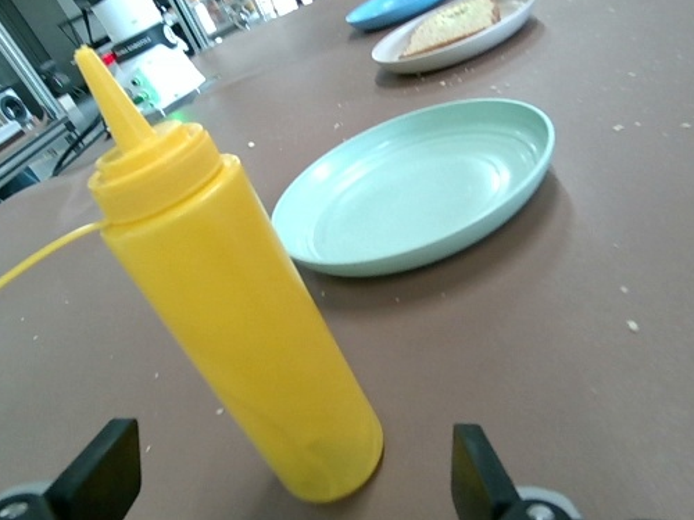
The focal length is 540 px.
### how far is the hand from the mint-green plate seen at (424, 189) at the finger tips
Reply in plain English.
The mint-green plate seen at (424, 189) lies roughly 0.248m from the fingertips.

### Should the jaws be shifted right to match up with the yellow squeeze bottle seen at (243, 322)? Yes or no?
No.

### How far must the end effector move forward until its tips are level with the yellow squeeze bottle seen at (243, 322)? Reply in plain English.
In the pointing direction, the distance still to close between the jaws and the yellow squeeze bottle seen at (243, 322) is 0.005m.

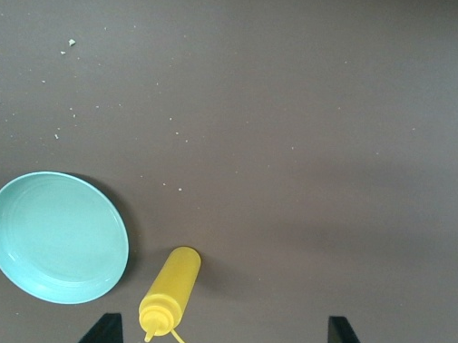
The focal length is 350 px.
### how far is the hand from the yellow squeeze bottle seen at (169, 292) at the finger tips
Reply in plain English.
The yellow squeeze bottle seen at (169, 292) lies roughly 0.248m from the fingertips.

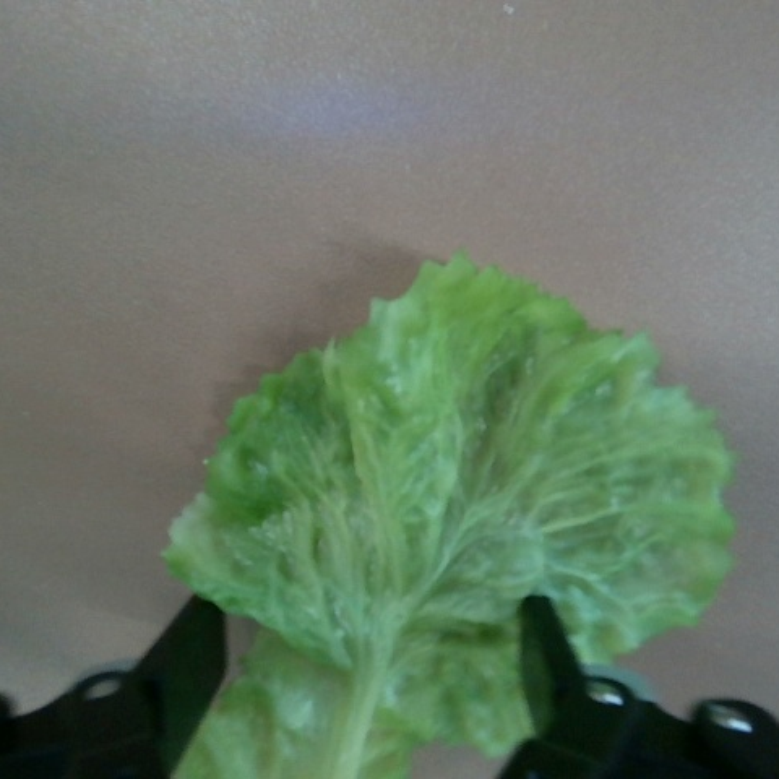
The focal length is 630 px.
### how far is the hand from the ruffled green lettuce leaf seen at (461, 520) at the finger tips
Reply in plain English.
The ruffled green lettuce leaf seen at (461, 520) lies roughly 0.048m from the fingertips.

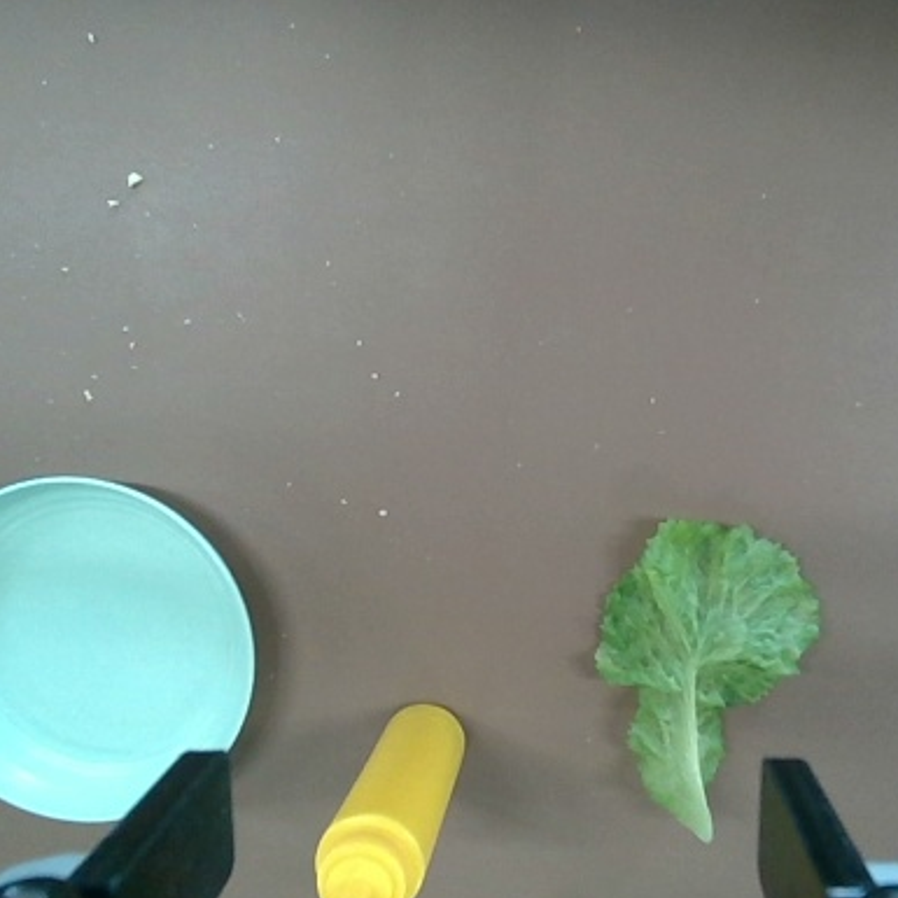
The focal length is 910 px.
### how far is the hand from the leaf at the finger tips
Reply in plain English.
The leaf lies roughly 0.344m from the fingertips.

